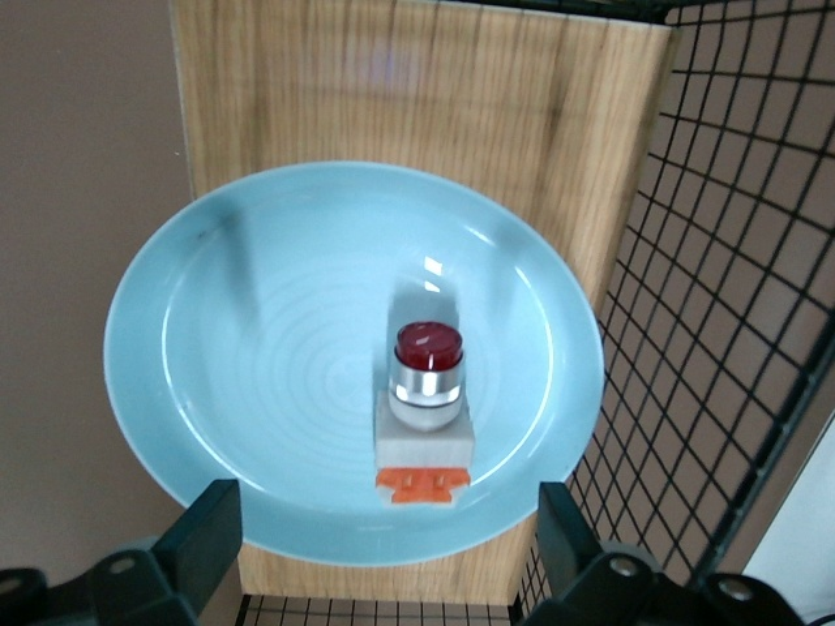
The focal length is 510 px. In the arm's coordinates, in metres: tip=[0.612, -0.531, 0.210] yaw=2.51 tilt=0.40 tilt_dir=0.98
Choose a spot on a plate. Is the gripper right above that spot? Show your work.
Plate: at (261, 365)
Spot straight below the gripper: (392, 451)
Gap right in the picture: about -0.054 m
Gap up in the picture: about 0.019 m
Picture right, in the arm's axes = (cos(yaw), sin(yaw)) = (cos(2.51), sin(2.51)) = (-0.807, 0.590)
Picture up, in the arm's axes = (-sin(yaw), cos(yaw)) = (-0.590, -0.807)
Move = gap right * picture right + gap up * picture up = -0.054 * (-0.807, 0.590) + 0.019 * (-0.590, -0.807) = (0.032, -0.047) m
Goal = tip + move = (0.612, -0.531) + (0.032, -0.047) = (0.644, -0.578) m
Distance to move = sqrt(0.032^2 + (-0.047)^2) = 0.057 m
Lined up (within 0.02 m)? 0.057 >= 0.02, so no
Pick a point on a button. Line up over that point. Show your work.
Button: at (424, 398)
Spot straight below the gripper: (392, 451)
Gap right in the picture: about 0.012 m
Gap up in the picture: about 0.022 m
Picture right, in the arm's axes = (cos(yaw), sin(yaw)) = (cos(2.51), sin(2.51)) = (-0.807, 0.590)
Picture up, in the arm's axes = (-sin(yaw), cos(yaw)) = (-0.590, -0.807)
Move = gap right * picture right + gap up * picture up = 0.012 * (-0.807, 0.590) + 0.022 * (-0.590, -0.807) = (-0.023, -0.011) m
Goal = tip + move = (0.612, -0.531) + (-0.023, -0.011) = (0.589, -0.542) m
Distance to move = sqrt((-0.023)^2 + (-0.011)^2) = 0.025 m
Lined up before moving (within 0.02 m)? 0.025 >= 0.02, so no
